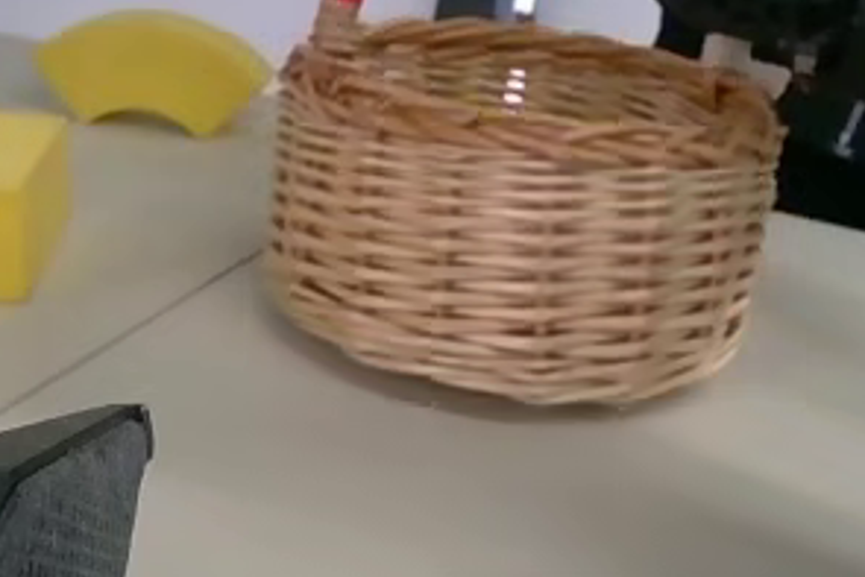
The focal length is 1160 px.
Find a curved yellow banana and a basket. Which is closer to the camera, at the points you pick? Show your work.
Curved yellow banana: pixel (180, 68), depth ≈ 69.6 cm
Basket: pixel (526, 212), depth ≈ 38.8 cm
Comparison: 38.8 < 69.6
Answer: basket
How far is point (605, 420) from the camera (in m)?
0.46
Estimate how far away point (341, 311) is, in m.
0.43
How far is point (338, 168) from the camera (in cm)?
41.4
